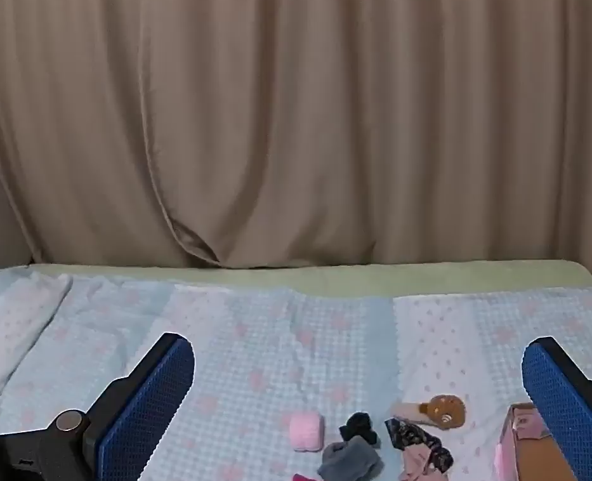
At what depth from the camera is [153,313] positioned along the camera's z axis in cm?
97.9

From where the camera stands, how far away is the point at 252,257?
1.10m

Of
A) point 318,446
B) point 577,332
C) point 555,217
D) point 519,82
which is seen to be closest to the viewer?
point 318,446

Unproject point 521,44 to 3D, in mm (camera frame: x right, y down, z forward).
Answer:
(528, -479, 740)

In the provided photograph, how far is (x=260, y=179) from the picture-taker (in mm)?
1021

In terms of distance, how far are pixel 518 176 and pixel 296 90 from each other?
24.32 inches

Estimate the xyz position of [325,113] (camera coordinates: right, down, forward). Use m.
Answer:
(0.066, -0.307, 0.914)

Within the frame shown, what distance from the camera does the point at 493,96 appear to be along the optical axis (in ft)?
2.65

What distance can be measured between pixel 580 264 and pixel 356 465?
88.5 cm

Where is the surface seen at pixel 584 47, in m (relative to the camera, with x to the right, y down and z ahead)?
(0.692, -0.487, 0.679)

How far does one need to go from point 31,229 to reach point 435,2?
5.144ft

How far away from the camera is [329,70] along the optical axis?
0.87 m

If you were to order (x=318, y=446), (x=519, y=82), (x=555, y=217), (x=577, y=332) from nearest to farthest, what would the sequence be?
(x=318, y=446), (x=577, y=332), (x=519, y=82), (x=555, y=217)

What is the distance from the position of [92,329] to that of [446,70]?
1.13 m

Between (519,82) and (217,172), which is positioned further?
(217,172)

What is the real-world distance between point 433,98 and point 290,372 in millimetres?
717

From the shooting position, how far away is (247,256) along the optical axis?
3.610 feet

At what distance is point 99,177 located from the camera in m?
1.14

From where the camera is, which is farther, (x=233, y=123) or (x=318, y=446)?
(x=233, y=123)

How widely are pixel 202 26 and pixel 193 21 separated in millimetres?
30

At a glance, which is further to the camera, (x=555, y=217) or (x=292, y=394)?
(x=555, y=217)

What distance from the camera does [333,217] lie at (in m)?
1.03

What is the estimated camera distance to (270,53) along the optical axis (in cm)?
88.8
